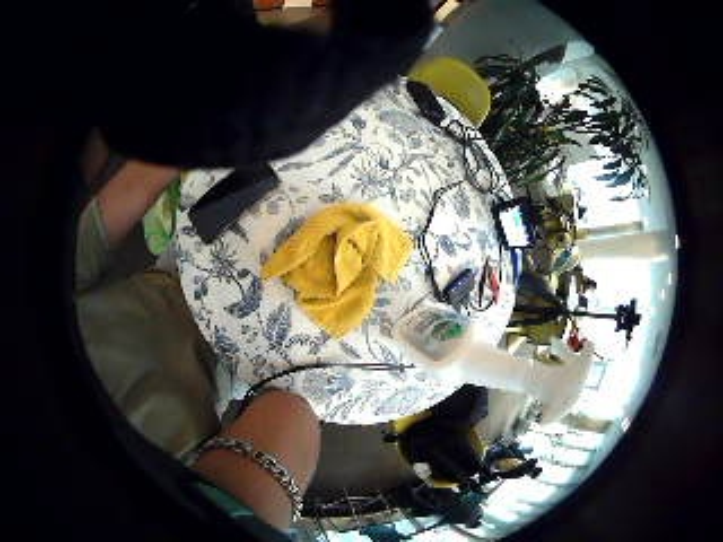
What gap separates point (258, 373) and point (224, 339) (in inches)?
2.89

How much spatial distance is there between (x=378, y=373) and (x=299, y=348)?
14.7 cm

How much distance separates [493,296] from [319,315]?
0.448 meters

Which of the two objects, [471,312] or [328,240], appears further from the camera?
[471,312]

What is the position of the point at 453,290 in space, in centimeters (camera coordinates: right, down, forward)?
(17.6, 6.0, 32.4)

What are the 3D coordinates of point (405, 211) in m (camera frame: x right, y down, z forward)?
(0.072, -0.093, 0.308)

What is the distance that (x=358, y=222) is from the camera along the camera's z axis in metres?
0.231

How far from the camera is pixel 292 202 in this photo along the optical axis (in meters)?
0.238

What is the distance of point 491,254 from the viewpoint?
40.9 centimetres

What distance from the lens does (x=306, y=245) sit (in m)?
0.211

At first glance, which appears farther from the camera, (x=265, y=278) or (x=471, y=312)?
(x=471, y=312)

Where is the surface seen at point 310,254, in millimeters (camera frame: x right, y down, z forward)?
(-72, -9, 213)

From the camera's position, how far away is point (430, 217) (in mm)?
325

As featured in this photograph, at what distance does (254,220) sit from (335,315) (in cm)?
18.5

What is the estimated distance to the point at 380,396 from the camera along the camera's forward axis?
0.889 ft

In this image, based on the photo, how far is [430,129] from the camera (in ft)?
1.170

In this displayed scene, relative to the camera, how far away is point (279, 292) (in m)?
0.225

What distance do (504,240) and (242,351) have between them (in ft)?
2.225

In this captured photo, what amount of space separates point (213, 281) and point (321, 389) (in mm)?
241

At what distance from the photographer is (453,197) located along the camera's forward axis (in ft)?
1.202
